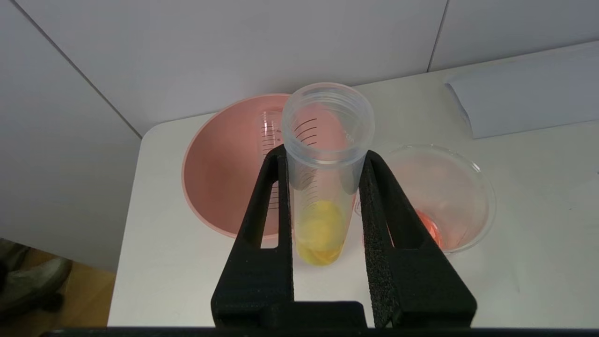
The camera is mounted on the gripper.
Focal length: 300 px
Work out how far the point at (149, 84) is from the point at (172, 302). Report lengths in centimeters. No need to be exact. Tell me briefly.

Best guess: 24 cm.

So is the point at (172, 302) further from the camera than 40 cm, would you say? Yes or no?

No.

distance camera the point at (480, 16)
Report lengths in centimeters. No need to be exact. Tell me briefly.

Close to 34 cm.

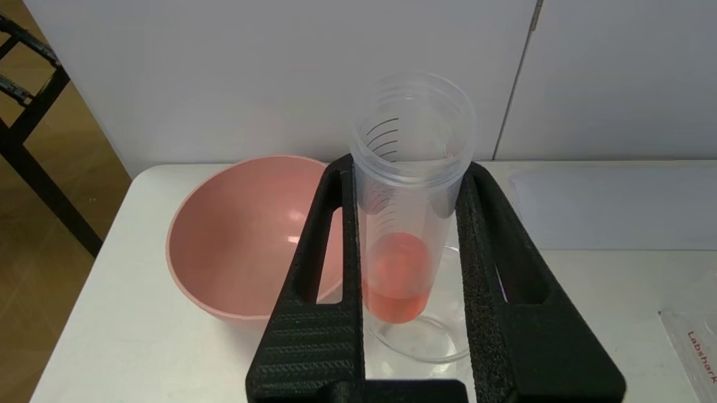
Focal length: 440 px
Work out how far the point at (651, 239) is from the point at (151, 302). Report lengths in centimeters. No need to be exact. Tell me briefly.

Best guess: 45 cm.

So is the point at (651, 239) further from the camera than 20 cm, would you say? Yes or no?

Yes.

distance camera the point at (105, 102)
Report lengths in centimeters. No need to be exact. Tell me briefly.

Close to 41 cm.

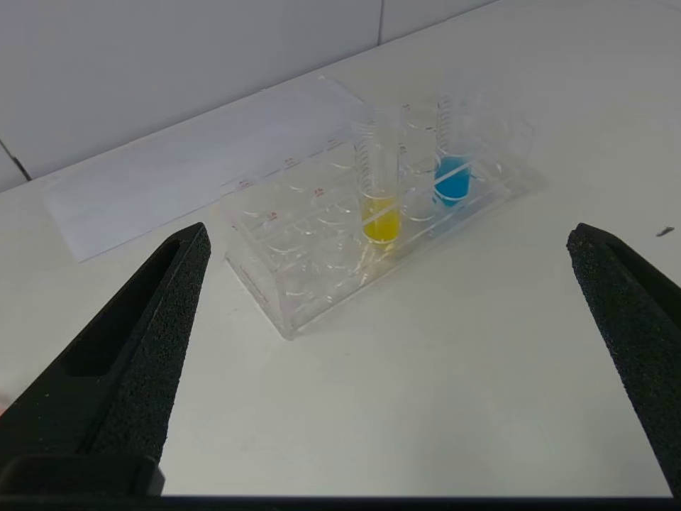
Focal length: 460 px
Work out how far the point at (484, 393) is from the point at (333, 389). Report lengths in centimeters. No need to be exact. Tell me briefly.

Best guess: 10 cm.

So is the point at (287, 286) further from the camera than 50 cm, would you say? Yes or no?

No.

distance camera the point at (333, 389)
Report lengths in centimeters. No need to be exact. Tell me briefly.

Close to 30 cm.

